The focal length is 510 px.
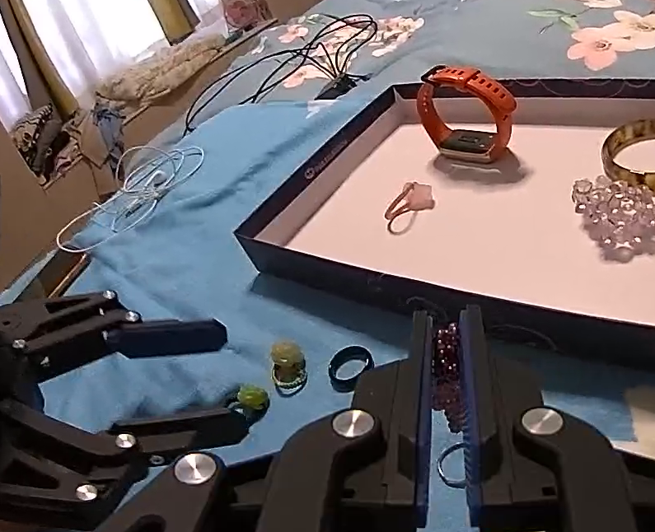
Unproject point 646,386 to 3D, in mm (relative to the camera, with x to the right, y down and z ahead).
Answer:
(116, 49, 159)

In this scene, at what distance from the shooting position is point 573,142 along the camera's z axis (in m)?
0.282

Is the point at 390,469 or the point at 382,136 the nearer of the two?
the point at 390,469

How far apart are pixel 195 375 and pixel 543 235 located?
8.12 inches

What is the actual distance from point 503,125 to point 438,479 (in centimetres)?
20.7

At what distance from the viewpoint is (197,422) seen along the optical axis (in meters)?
0.187

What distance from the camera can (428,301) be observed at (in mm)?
220

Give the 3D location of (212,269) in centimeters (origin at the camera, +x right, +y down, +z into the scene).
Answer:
(-8.2, 0.4, 35.7)

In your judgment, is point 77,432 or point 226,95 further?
point 226,95

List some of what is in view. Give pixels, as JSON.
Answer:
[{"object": "orange watch", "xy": [467, 119]}, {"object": "pink ring", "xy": [409, 203]}, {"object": "amber bangle", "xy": [654, 156]}, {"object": "clear bead bracelet", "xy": [616, 219]}]

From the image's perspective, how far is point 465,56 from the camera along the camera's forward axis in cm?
56.8

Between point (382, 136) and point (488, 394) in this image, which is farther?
point (382, 136)

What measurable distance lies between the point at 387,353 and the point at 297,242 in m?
0.124

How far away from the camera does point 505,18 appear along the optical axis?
1.892 ft

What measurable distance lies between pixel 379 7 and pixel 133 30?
1788 millimetres

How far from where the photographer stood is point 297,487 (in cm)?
6.8

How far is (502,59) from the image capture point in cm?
52.6

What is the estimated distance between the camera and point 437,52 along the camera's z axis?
0.605 m
